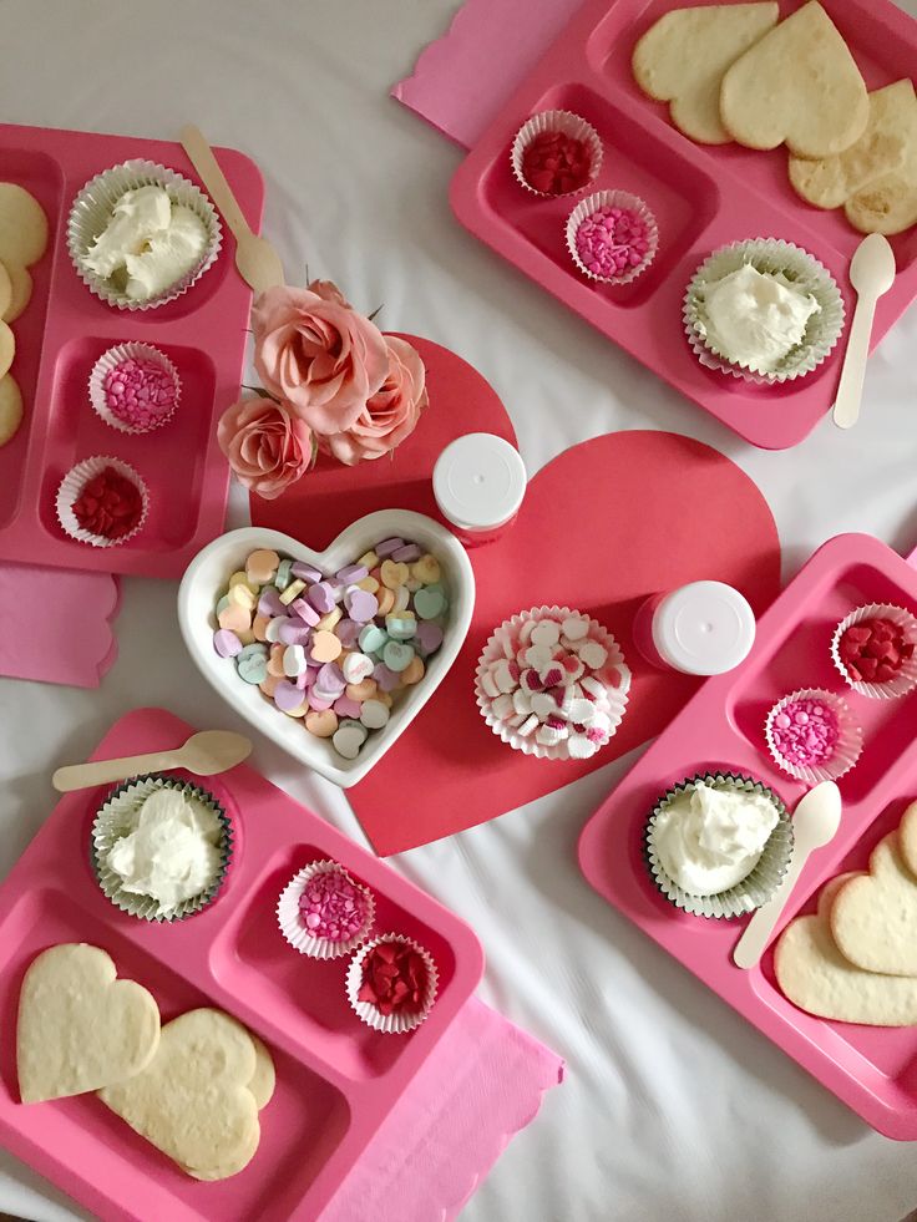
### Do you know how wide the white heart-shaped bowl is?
About 12.4 centimeters

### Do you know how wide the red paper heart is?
About 22.5 centimeters

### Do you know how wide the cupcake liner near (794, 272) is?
About 7.3 centimeters

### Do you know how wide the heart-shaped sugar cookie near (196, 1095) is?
About 7.5 centimeters

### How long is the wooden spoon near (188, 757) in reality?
About 9.1 centimeters

